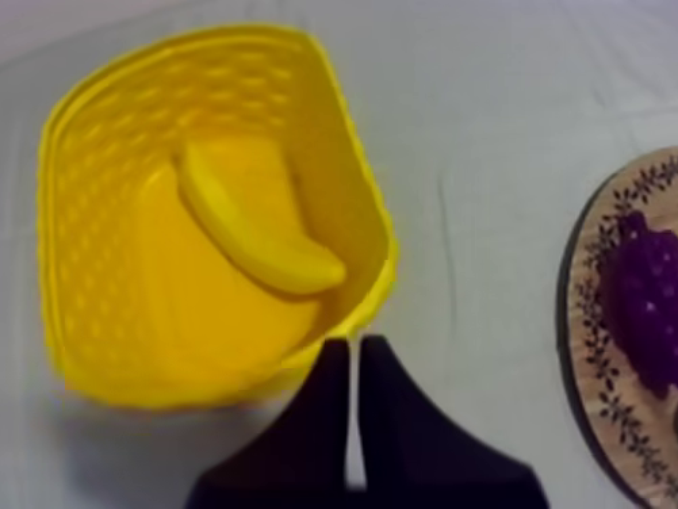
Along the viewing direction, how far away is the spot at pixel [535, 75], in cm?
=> 45.0 cm.
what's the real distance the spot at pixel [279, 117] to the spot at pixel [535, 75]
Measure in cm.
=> 24.6 cm.
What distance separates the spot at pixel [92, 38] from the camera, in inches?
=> 19.7 in.
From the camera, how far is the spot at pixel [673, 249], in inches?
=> 12.4 in.
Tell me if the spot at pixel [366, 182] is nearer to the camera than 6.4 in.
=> No.
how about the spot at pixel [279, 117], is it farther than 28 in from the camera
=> No.
